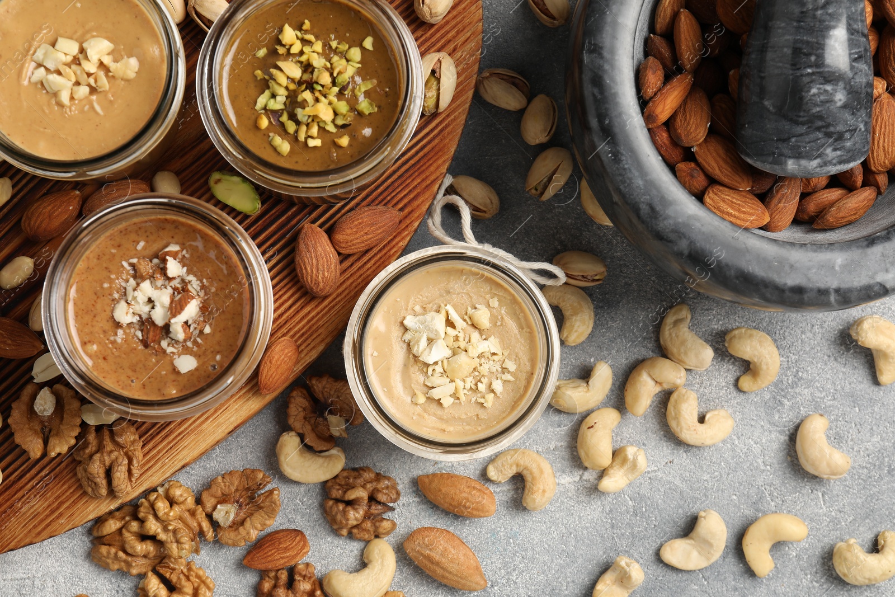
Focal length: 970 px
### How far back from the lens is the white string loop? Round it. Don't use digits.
Ten inches

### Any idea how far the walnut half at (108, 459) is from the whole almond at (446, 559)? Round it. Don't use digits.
Four inches

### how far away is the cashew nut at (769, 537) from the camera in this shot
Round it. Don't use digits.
Eleven inches

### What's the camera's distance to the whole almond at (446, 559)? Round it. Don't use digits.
Eleven inches

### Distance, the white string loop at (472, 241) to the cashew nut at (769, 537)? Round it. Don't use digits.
Five inches

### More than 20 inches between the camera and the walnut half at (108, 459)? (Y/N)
N

